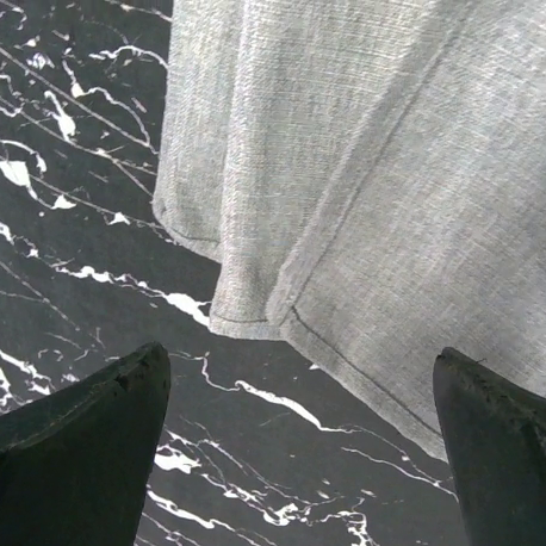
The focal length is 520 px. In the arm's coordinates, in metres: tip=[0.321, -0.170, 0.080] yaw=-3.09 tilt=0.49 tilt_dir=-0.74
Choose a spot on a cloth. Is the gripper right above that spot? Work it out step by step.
Cloth: pixel (486, 178)
Going straight down, the gripper lands at: (350, 272)
Gap right in the image ~ 0.041 m
Gap up in the image ~ 0.042 m
Image right, in the arm's axes = (cos(yaw), sin(yaw)) = (cos(-3.09), sin(-3.09)) = (-0.999, -0.052)
Image up, in the arm's axes = (-sin(yaw), cos(yaw)) = (0.052, -0.999)
Move = gap right * image right + gap up * image up = 0.041 * (-0.999, -0.052) + 0.042 * (0.052, -0.999) = (-0.039, -0.044) m
Goal = tip + move = (0.321, -0.170) + (-0.039, -0.044) = (0.282, -0.214) m
Length of the move = sqrt((-0.039)**2 + (-0.044)**2) = 0.059 m
Lined up (within 0.02 m)? 0.059 >= 0.02, so no
